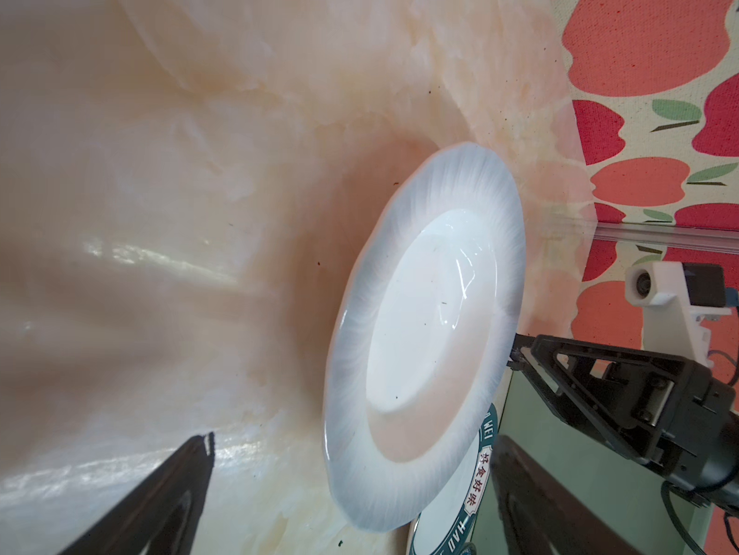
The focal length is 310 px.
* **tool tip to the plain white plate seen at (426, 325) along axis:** 0.12m
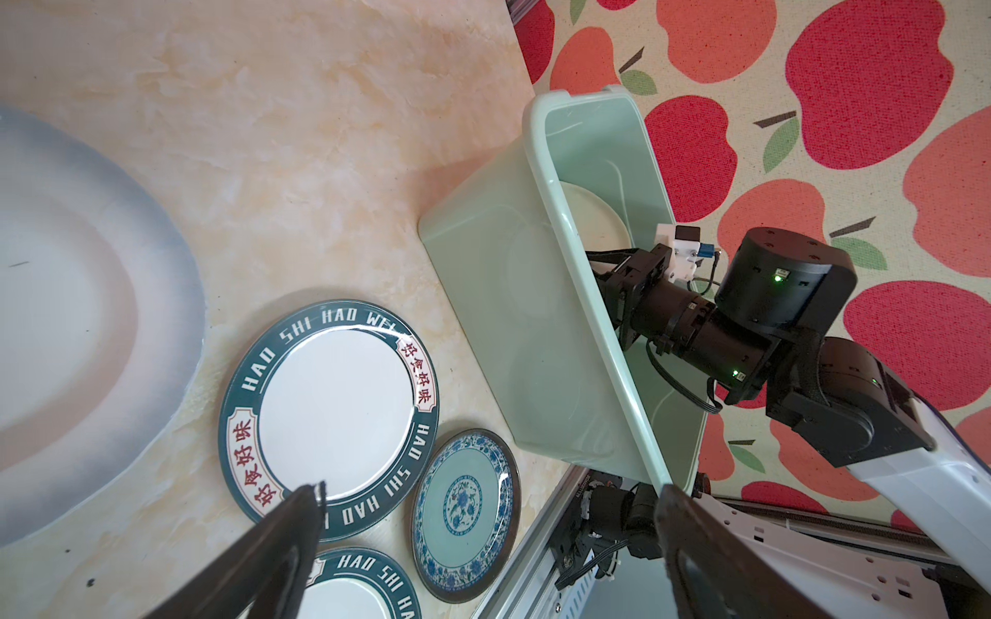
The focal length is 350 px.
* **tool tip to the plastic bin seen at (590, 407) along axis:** 0.19m
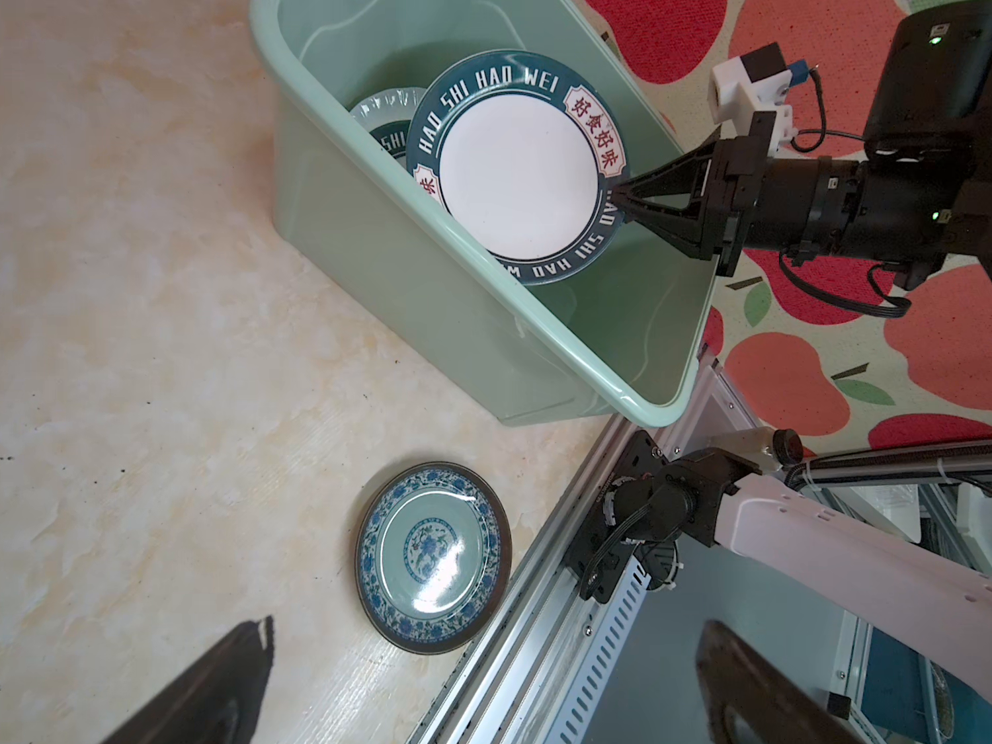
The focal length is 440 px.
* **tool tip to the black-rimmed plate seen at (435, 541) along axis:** 0.24m
